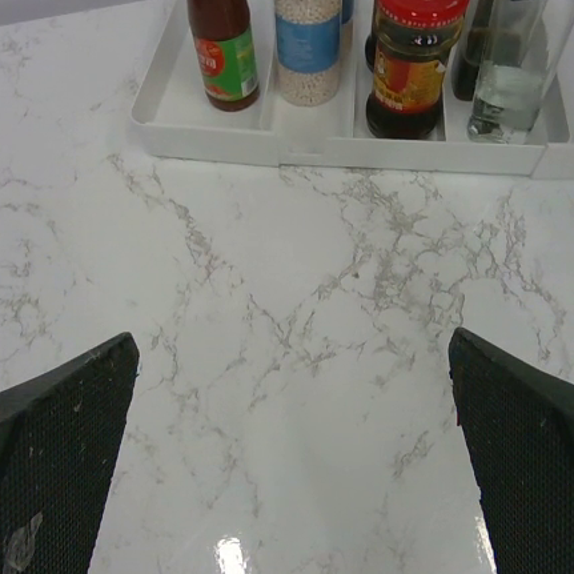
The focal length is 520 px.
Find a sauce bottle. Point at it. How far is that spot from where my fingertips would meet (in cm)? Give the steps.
Where the fingertips would meet: at (290, 340), depth: about 14.9 cm
Sauce bottle: at (223, 33), depth: about 43.4 cm
Ahead = object depth - fingertip depth = 43.4 - 14.9 = 28.5 cm
Right of the fingertips: about -6.0 cm
Down from the fingertips: about -22.0 cm
Straight-line distance = sqrt(ahead^2 + right^2 + down^2) = sqrt(28.5^2 + (-6.0)^2 + (-22.0)^2) = 36.5 cm
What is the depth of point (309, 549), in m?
0.334
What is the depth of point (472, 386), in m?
0.127
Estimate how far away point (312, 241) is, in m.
0.441
